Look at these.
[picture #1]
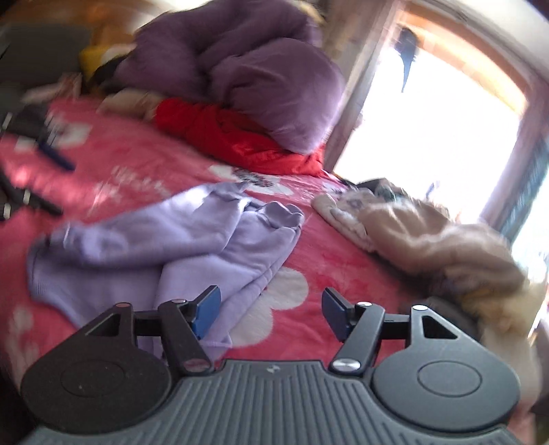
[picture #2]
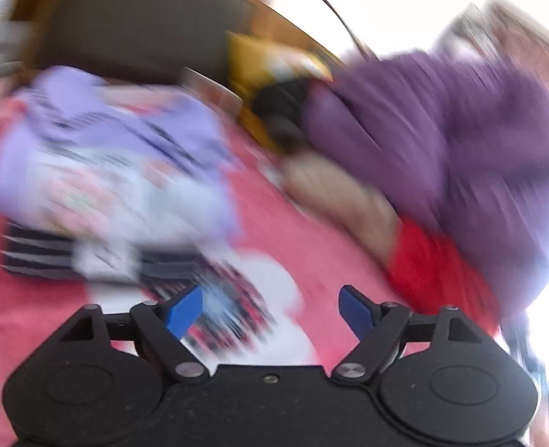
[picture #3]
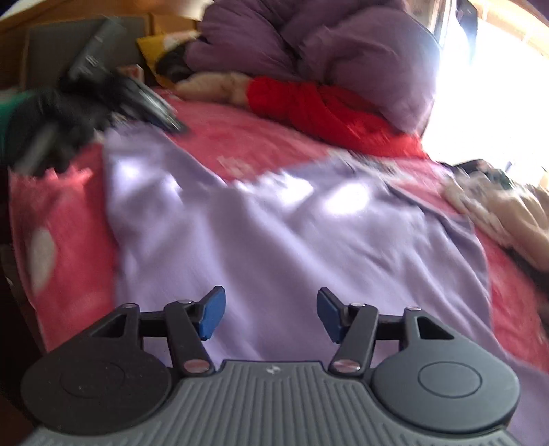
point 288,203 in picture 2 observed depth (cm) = 54
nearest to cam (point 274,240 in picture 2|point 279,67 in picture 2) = point 274,240 in picture 2
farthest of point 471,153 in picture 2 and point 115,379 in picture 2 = point 471,153 in picture 2
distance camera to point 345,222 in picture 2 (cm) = 54
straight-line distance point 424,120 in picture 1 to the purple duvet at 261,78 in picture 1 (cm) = 296
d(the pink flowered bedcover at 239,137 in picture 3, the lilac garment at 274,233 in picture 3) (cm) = 31
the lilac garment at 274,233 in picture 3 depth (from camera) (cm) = 25
